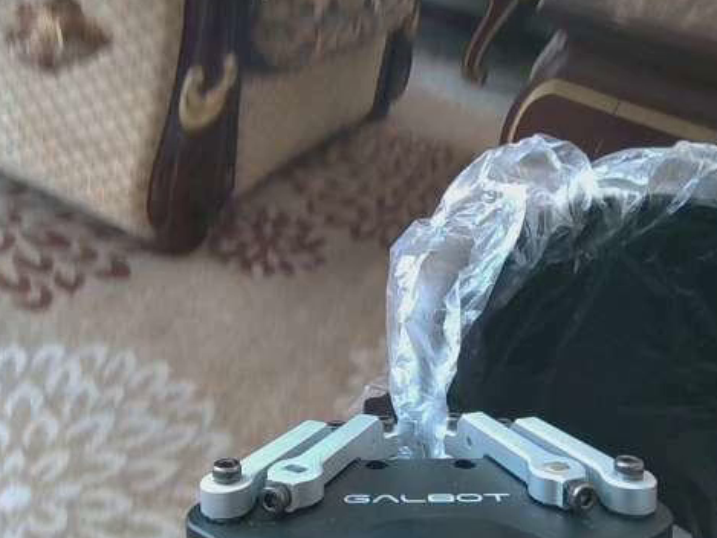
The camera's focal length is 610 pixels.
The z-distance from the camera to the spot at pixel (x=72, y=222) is 101.0 cm.
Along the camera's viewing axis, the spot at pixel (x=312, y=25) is 95.9 cm out.
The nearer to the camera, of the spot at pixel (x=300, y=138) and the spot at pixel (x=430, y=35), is the spot at pixel (x=300, y=138).
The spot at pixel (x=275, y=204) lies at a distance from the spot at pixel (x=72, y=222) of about 36.4 cm.
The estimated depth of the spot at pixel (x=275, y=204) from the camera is 118.7 cm.
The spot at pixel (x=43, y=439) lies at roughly 67.4 cm from the camera.
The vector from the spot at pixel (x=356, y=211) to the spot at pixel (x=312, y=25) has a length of 38.8 cm.
